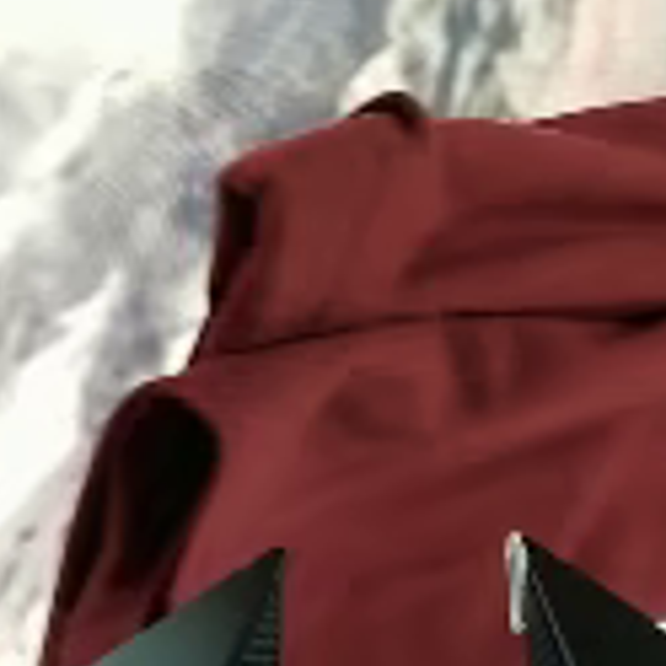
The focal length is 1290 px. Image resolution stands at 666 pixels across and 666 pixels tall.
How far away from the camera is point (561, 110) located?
363 mm

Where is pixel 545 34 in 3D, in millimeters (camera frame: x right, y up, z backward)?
(58, 81, -352)

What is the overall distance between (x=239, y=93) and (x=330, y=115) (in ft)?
0.088

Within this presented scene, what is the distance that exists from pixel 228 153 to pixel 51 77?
4.7 cm

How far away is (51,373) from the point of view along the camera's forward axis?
28.8 centimetres

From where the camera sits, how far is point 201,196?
300 mm

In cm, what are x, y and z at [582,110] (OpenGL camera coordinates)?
(7.0, 6.3, -36.4)

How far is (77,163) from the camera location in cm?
27.9

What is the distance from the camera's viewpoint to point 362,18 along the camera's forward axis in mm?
314

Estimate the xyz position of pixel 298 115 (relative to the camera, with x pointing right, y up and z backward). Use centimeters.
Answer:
(-0.8, 5.2, -31.0)

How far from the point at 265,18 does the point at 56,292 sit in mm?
78

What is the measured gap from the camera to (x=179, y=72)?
289 millimetres

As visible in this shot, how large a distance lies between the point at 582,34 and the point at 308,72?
3.71 inches

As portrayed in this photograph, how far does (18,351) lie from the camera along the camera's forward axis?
11.11 inches

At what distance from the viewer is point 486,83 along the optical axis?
1.132 feet

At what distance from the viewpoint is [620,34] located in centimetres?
37.1

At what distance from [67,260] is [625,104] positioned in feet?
0.554
